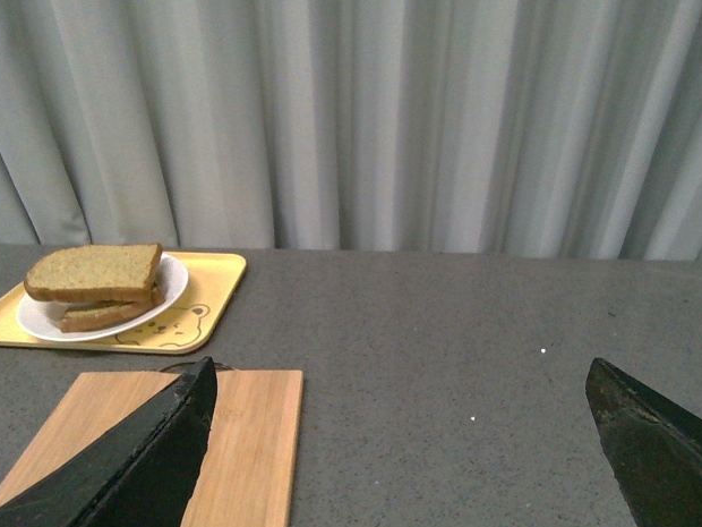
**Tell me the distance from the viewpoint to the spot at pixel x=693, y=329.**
It's roughly 56.8 cm from the lens.

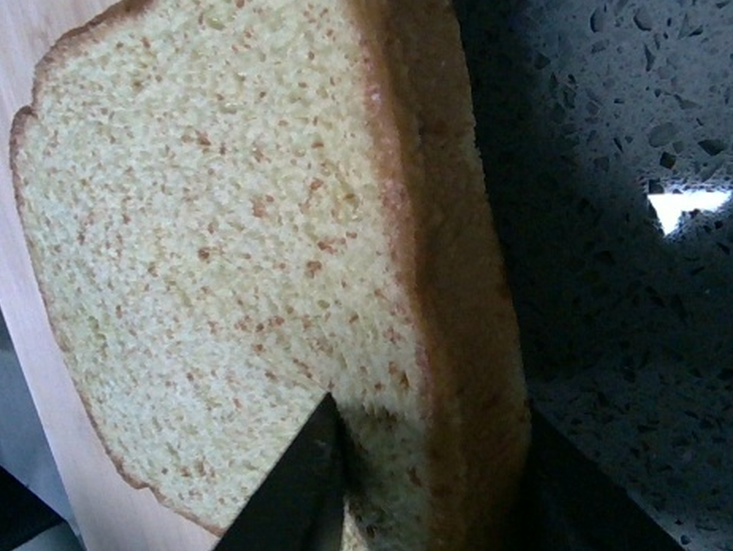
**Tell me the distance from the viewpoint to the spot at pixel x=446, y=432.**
It's roughly 7.6 cm from the lens.

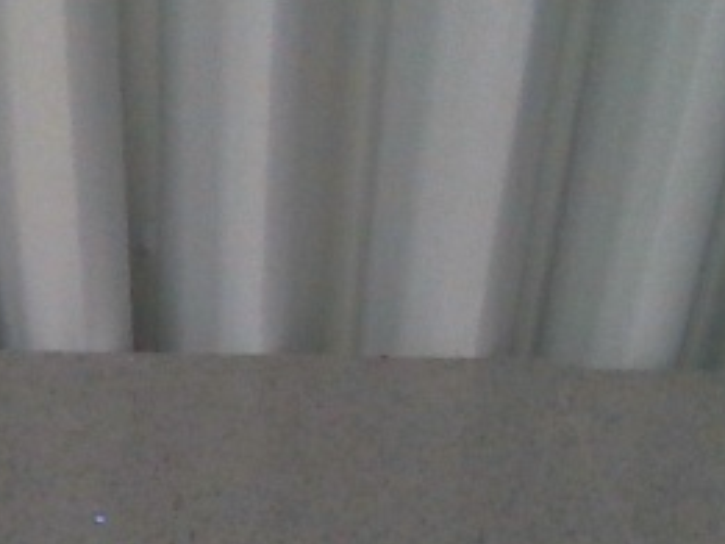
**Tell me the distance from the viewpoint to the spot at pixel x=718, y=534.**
It's roughly 60.0 cm from the lens.

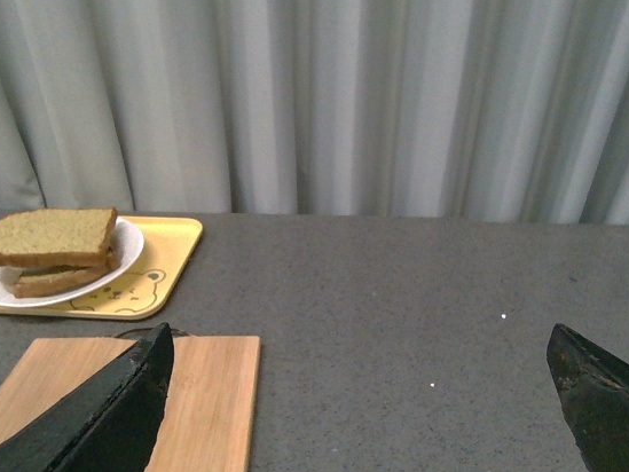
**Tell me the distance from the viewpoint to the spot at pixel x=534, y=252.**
It's roughly 65.8 cm from the lens.

